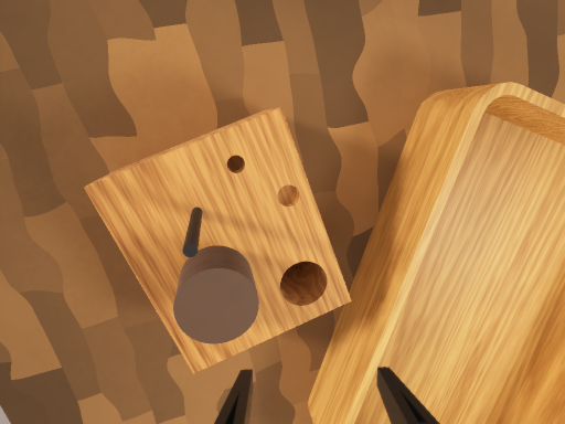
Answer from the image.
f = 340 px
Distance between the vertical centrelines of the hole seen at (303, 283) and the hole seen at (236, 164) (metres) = 0.079
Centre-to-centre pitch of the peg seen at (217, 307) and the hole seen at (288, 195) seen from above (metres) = 0.060
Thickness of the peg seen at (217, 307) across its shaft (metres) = 0.039
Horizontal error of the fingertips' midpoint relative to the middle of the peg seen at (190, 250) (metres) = 0.050
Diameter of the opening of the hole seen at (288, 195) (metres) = 0.012
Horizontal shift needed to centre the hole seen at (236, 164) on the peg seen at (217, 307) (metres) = 0.064
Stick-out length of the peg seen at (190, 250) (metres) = 0.055
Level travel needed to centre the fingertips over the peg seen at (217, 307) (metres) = 0.031
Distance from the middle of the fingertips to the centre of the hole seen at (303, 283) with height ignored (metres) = 0.024
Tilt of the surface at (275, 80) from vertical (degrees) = 90
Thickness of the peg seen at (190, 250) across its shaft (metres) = 0.005
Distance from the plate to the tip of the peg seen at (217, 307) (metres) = 0.029
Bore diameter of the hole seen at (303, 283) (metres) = 0.028
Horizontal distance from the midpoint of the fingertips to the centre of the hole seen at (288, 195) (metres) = 0.040
